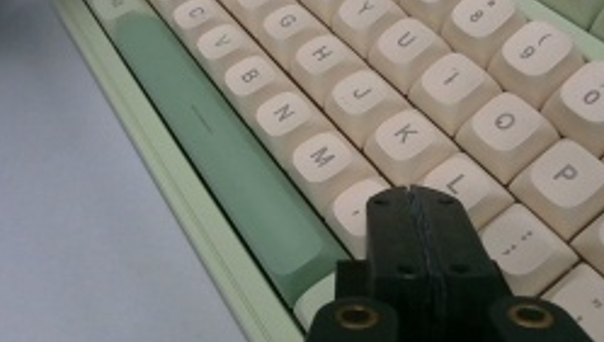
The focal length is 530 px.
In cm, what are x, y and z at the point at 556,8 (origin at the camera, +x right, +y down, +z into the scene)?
(6.8, -4.3, 13.5)

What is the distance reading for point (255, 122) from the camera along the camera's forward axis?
0.146 m

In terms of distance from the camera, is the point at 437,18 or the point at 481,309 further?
the point at 437,18

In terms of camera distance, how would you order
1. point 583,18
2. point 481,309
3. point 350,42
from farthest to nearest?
1. point 350,42
2. point 583,18
3. point 481,309

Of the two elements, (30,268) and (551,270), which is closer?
(551,270)

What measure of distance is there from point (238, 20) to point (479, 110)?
0.289 ft

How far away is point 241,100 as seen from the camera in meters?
0.150

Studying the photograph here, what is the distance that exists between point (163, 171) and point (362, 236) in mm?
66

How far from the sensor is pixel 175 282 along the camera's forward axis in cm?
15.8

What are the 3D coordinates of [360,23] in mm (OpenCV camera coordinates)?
(17, -42, 151)

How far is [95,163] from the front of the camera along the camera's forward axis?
0.638ft

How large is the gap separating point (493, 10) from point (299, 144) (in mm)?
61

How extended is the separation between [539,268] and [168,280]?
0.106 meters

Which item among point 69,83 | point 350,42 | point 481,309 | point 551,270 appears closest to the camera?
point 481,309

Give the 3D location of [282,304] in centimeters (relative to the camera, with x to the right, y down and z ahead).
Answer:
(-0.4, 3.1, 12.1)

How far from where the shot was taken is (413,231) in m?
0.083

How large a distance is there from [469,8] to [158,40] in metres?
0.098

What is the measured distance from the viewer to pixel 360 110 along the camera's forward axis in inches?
5.30

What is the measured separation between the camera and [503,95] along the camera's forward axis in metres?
0.123

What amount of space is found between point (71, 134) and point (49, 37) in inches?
2.50

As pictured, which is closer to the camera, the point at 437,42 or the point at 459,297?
the point at 459,297

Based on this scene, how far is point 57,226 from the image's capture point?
0.603ft

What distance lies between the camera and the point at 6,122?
8.70 inches
